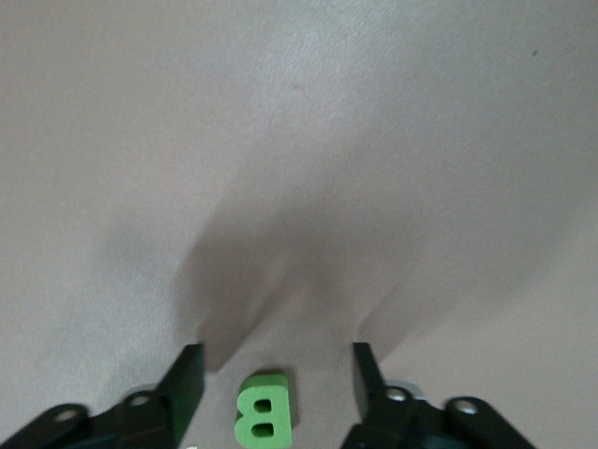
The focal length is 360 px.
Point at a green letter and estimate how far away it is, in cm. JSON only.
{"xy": [263, 427], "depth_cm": 15.9}
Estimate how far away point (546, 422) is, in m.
0.166
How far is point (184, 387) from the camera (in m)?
0.128
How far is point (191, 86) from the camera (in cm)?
13.9
